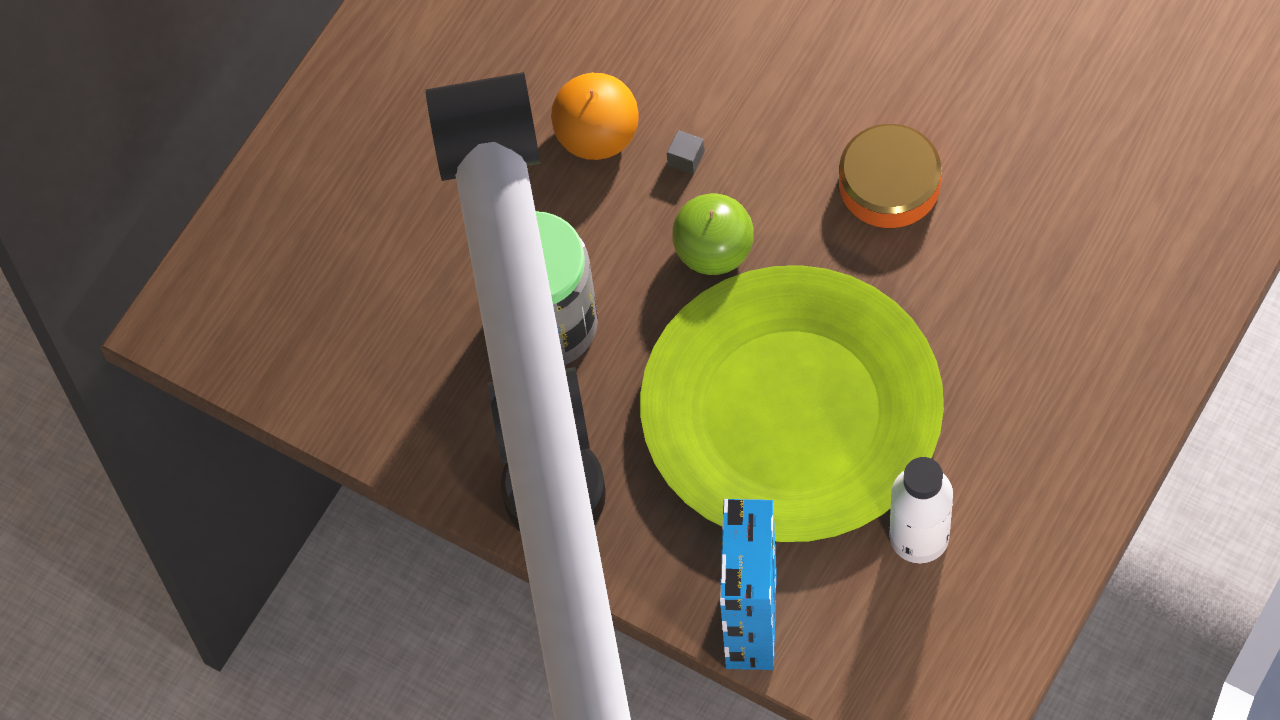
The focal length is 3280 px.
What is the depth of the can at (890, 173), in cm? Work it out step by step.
Actual span ≈ 8.9 cm
Edge pixels: (890, 124), (890, 227)
Span in pixels = 227 − 124 = 103 px
Distance = focal length × actual span ÷ span in pixels = 3280 × 8.9 ÷ 103 = 283.4 cm
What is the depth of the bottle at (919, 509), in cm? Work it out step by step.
Actual span ≈ 4.6 cm
Edge pixels: (891, 508), (951, 511)
Span in pixels = √((951 − 891)² + (511 − 508)²) = 60 px
Distance = focal length × actual span ÷ span in pixels = 3280 × 4.6 ÷ 60 = 251.5 cm
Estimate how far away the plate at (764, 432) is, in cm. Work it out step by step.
Actual span ≈ 24.4 cm
Edge pixels: (699, 513), (880, 292)
Span in pixels = √((880 − 699)² + (513 − 292)²) = 286 px
Distance = focal length × actual span ÷ span in pixels = 3280 × 24.4 ÷ 286 = 279.8 cm
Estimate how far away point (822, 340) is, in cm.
270.2
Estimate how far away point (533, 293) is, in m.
2.18
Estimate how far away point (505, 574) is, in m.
3.55
